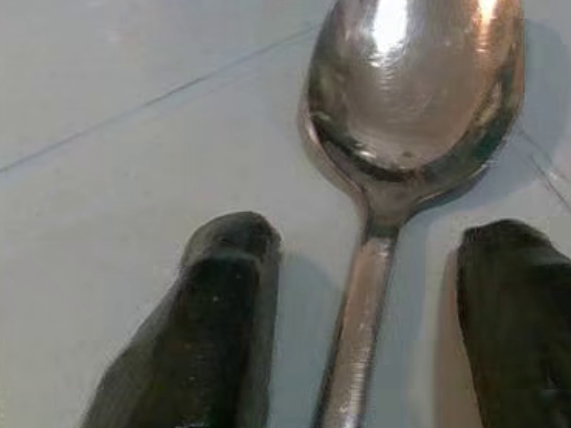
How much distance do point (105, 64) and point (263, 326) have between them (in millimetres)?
76

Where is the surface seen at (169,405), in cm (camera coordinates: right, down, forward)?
(-1.1, 1.9, 6.2)

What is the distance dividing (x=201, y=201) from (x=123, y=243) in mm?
16

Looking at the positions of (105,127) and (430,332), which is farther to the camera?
(105,127)

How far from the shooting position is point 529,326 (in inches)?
2.98

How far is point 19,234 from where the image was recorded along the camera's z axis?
0.113m

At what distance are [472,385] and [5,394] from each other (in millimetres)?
70

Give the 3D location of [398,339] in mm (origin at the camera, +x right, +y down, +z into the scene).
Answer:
(17, 19, 94)

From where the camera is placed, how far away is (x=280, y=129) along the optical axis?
123mm

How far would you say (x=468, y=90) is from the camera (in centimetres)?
11.8

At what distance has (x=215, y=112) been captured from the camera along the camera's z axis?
127 millimetres

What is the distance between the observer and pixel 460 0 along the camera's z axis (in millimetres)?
120

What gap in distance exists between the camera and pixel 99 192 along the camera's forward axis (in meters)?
0.118

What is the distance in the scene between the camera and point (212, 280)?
0.272 feet

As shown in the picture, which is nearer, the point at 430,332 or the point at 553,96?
the point at 430,332

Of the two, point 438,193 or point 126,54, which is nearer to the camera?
point 438,193

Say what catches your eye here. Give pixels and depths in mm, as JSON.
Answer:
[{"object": "spoon", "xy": [420, 47], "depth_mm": 121}]

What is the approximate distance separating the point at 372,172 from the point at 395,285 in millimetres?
22
